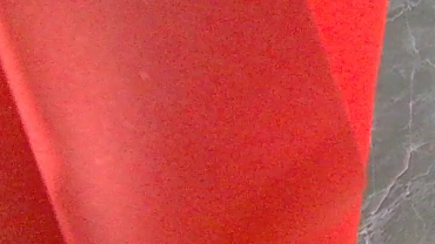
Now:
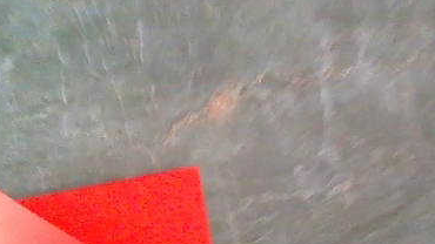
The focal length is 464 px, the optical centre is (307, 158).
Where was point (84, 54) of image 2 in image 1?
out of view
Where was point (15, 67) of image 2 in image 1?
out of view
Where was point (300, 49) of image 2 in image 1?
out of view
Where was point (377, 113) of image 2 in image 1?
out of view
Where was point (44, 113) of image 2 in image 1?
out of view
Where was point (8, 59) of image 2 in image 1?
out of view
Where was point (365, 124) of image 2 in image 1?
out of view
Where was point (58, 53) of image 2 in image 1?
out of view
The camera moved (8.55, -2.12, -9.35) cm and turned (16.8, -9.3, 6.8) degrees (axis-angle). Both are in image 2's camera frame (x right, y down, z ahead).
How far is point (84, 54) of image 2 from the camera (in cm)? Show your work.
In image 1: out of view, so can't triangulate
Depth by eye: about 16.9 cm
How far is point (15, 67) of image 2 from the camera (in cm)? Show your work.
In image 1: out of view, so can't triangulate
Depth by eye: about 15.5 cm
